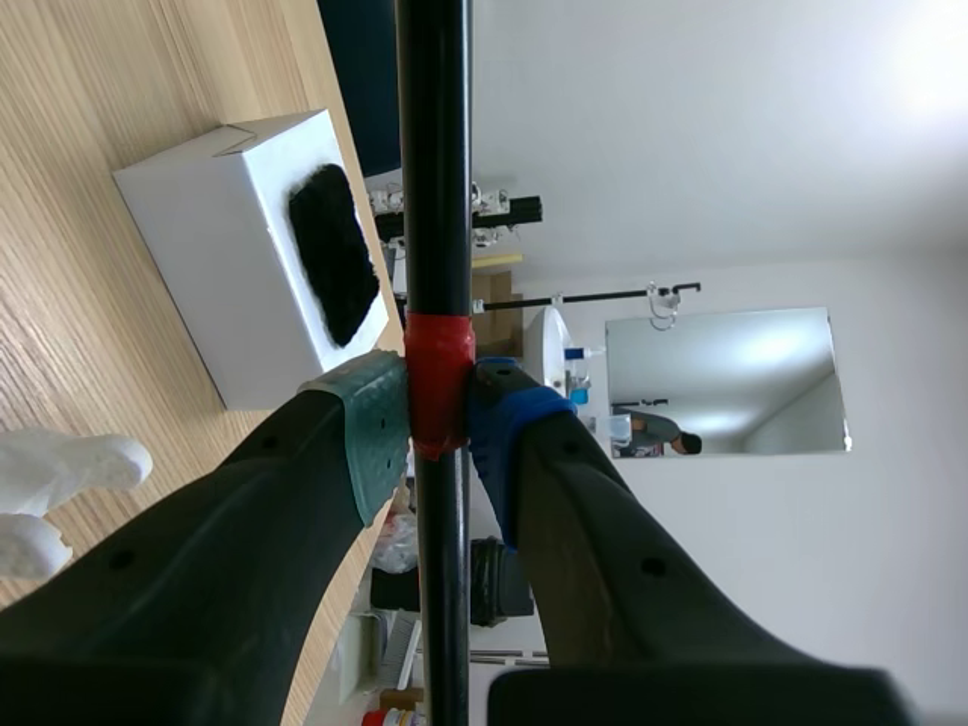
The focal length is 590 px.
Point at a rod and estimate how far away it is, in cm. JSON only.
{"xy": [434, 168], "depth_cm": 9.9}
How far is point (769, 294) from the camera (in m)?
2.659
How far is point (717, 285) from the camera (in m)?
2.703
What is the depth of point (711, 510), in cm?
246.0
